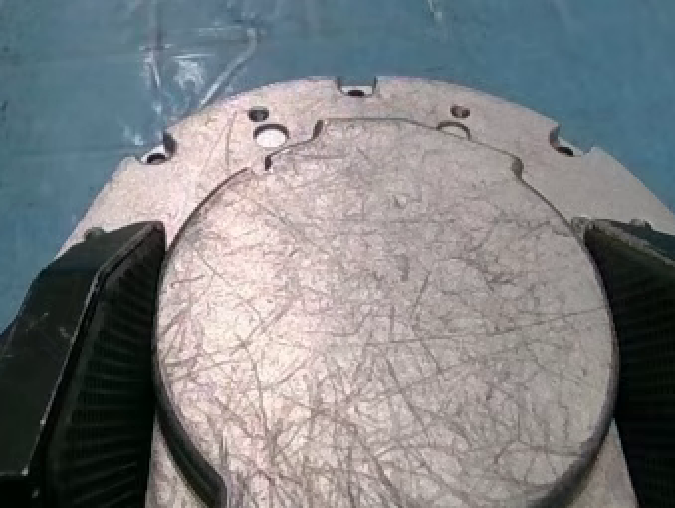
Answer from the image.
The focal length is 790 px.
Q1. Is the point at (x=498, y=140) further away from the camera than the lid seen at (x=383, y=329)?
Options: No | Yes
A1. Yes

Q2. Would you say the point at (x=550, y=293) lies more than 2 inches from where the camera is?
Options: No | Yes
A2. Yes

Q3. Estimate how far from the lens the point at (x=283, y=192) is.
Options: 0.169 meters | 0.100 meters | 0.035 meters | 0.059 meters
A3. 0.100 meters

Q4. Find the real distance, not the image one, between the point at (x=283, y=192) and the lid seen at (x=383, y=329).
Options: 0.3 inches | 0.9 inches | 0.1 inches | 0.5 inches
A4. 0.9 inches

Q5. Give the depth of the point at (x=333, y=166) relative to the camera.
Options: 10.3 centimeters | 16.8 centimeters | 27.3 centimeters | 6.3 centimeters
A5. 10.3 centimeters

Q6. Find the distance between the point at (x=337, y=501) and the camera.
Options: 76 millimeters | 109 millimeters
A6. 76 millimeters

